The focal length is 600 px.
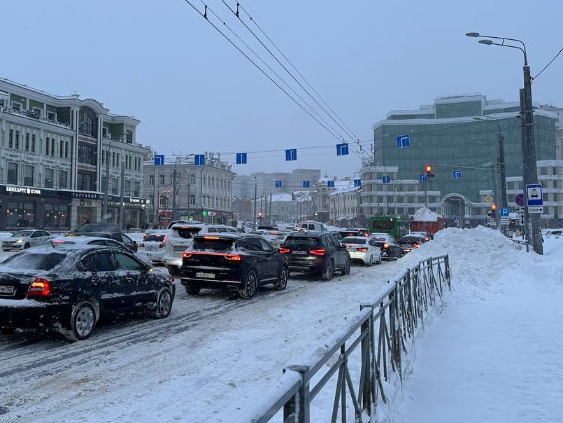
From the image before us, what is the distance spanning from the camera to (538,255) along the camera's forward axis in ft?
78.6

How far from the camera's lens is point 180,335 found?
10.3 meters

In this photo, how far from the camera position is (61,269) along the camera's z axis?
30.5 ft

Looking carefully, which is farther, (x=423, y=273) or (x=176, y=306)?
(x=176, y=306)

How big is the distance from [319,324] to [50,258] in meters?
5.06

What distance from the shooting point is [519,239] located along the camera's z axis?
49545 millimetres

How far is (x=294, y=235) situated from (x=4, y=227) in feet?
126

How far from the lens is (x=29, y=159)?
55515 mm

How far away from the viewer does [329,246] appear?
2159cm

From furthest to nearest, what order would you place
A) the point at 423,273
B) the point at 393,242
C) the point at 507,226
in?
the point at 507,226
the point at 393,242
the point at 423,273

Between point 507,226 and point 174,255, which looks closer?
point 174,255

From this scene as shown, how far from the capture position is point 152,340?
978 cm

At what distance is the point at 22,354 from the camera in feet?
28.0

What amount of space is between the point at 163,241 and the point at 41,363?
51.8 feet

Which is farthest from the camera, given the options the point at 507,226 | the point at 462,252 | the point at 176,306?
the point at 507,226

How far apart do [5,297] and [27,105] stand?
53.7 metres

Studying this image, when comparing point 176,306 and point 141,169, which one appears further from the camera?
point 141,169

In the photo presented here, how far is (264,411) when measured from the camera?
253cm

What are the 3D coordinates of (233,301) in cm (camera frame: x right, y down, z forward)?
(-121, 222, 1489)

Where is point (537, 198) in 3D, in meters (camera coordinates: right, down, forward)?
(9.37, -0.50, 22.57)

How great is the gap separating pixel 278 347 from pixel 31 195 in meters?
50.9

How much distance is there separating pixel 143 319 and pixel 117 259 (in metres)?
1.57

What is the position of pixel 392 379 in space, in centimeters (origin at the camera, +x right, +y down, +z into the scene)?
(114, 172, 637)
